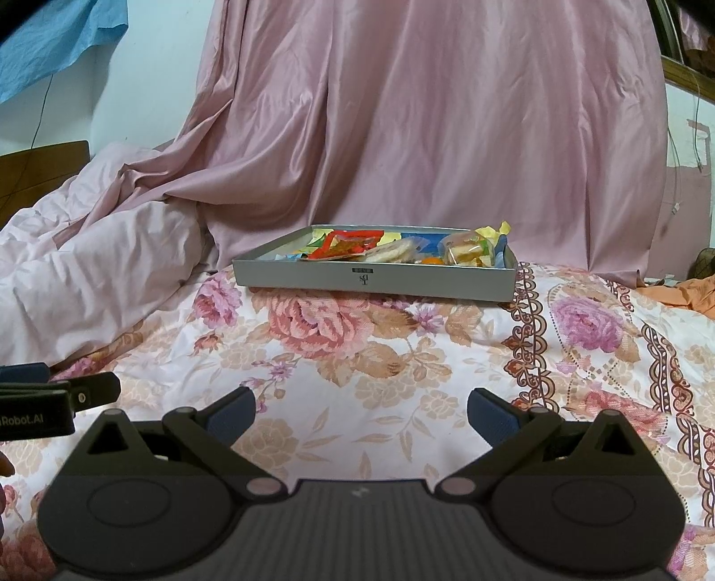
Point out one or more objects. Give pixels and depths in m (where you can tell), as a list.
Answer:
- pink curtain (425, 134): 0.594 m
- red packet (346, 244)
- clear-wrapped pastry (469, 253)
- pale round cake (393, 254): 0.354 m
- shallow grey tray (376, 282): 0.359 m

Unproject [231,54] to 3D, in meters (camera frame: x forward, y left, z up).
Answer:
(0.498, 0.272, 0.535)

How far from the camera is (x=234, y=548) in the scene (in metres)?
0.038

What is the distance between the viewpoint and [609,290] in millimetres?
361

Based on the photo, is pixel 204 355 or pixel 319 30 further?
pixel 319 30

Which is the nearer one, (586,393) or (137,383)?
(586,393)

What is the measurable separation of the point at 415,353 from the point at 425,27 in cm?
68.2

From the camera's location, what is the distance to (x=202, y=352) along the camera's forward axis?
0.387m

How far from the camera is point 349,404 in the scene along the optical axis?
0.301 metres

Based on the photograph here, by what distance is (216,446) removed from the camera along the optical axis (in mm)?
67

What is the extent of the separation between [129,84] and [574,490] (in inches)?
59.18

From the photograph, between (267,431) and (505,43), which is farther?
(505,43)

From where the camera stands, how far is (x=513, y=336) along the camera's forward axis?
0.326 meters

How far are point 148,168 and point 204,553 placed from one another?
717mm

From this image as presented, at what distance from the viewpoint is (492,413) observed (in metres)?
0.105

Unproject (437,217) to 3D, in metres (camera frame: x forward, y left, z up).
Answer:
(0.631, -0.150, 0.184)

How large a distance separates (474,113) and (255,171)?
41.4cm

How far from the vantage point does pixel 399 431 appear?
26.8 cm
